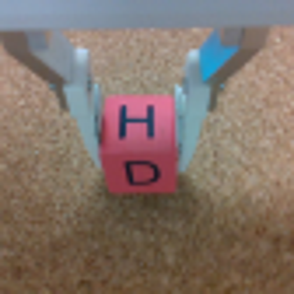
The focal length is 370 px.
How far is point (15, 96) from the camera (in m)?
0.249
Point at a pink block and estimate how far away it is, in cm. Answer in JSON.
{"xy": [138, 152], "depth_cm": 17.1}
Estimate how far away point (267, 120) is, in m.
0.229
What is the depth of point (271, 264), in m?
0.178
